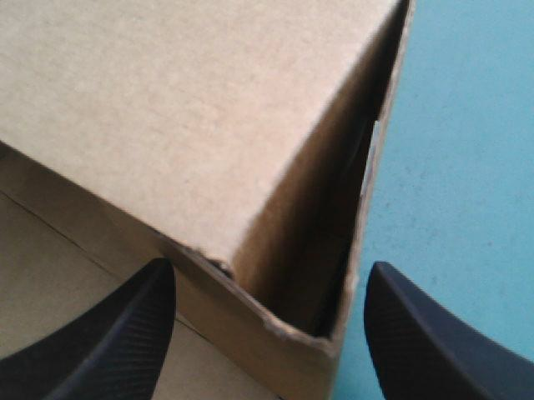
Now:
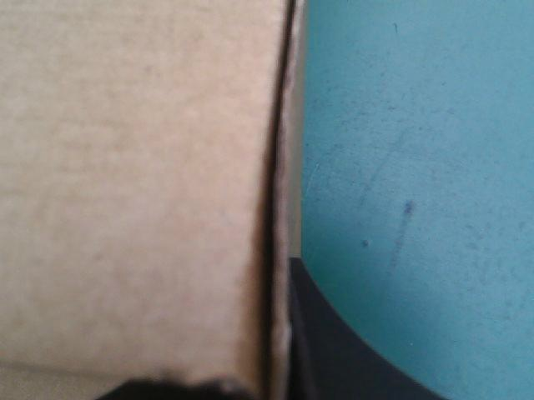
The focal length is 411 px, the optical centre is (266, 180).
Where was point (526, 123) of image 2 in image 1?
[390, 125]
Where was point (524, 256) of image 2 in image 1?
[372, 229]
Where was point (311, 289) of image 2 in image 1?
on the gripper
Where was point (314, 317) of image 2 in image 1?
on the gripper
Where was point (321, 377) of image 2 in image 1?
on the gripper
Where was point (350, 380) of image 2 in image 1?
on the gripper
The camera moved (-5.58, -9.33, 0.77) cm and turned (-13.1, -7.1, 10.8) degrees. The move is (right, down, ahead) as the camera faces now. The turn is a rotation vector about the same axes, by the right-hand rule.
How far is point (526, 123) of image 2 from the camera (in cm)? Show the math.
Same point in image 1: (390, 125)
Lens distortion: small
Corrected for the turn = (390, 125) rotated by (13.1, 7.1, -10.8) degrees = (435, -11)
Parallax in y = -11 − 123 = -134 px
Pixels from centre = -11 − 180 = -191 px
Depth = (focal length × move down − pixels from centre × move ahead) ÷ parallax = (411 × (-9.33) − (-191) × 0.77) ÷ (-134) = (-3834.63 − (-147.07)) ÷ (-134) = -3687.56 ÷ (-134) = 27.5 cm
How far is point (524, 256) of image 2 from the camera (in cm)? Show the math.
Same point in image 1: (372, 229)
Lens distortion: small
Corrected for the turn = (372, 229) rotated by (13.1, 7.1, -10.8) degrees = (428, 108)
Parallax in y = 108 − 256 = -148 px
Pixels from centre = 108 − 180 = -72 px
Depth = (focal length × move down − pixels from centre × move ahead) ÷ parallax = (411 × (-9.33) − (-72) × 0.77) ÷ (-148) = (-3834.63 − (-55.44)) ÷ (-148) = -3779.19 ÷ (-148) = 25.5 cm
